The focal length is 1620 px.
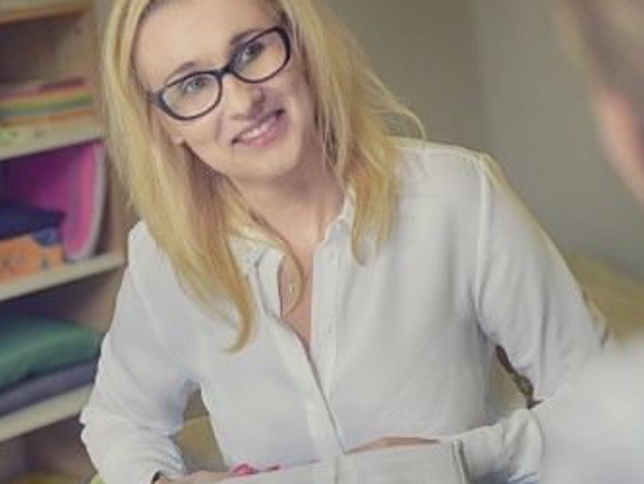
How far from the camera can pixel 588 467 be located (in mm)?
812

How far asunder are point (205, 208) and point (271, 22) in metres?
0.25

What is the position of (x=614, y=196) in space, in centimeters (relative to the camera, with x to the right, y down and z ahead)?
(79, -12, 435)

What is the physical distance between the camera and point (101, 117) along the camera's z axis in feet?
10.1

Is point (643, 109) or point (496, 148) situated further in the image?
point (496, 148)

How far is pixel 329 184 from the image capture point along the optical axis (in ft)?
6.61

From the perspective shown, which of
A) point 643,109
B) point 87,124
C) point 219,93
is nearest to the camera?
point 643,109

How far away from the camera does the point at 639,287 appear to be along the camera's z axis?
4.20 m

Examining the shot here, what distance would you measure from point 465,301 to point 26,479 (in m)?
1.64

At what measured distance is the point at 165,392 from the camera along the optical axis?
6.79 ft

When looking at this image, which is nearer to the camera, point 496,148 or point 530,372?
point 530,372

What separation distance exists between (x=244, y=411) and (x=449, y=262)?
0.31m

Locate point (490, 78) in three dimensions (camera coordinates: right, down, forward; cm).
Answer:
(47, -46, 453)

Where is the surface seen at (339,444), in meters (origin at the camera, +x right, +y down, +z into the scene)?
(0.02, 0.24, 1.97)

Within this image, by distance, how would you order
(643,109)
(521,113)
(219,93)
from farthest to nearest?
(521,113) > (219,93) > (643,109)

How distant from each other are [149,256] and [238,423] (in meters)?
0.24

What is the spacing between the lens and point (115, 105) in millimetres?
2065

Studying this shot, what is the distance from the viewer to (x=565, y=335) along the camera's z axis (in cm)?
195

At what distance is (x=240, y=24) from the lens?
1.97 m

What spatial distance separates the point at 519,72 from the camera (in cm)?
446

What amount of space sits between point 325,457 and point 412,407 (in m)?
0.13

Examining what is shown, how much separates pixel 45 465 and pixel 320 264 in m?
1.58

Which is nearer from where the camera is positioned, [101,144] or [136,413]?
[136,413]
